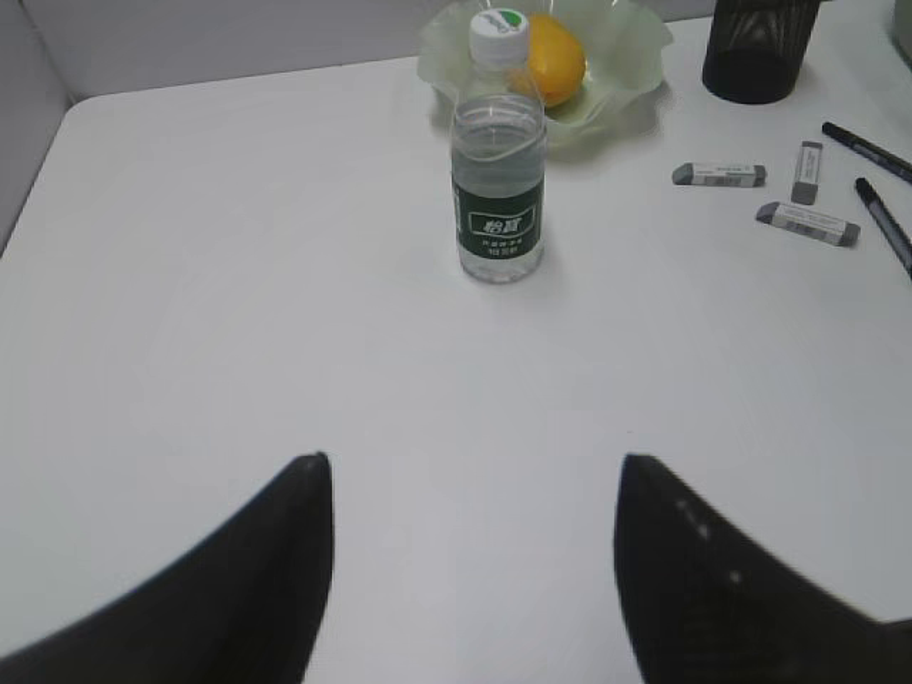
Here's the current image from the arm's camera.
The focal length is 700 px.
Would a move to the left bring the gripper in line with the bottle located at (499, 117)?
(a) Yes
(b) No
b
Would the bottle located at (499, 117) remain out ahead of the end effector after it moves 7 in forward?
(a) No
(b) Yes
b
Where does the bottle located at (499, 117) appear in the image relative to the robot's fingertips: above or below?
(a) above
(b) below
a
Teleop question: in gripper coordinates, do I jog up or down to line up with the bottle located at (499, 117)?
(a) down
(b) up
b
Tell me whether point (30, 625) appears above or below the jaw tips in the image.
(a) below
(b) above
a
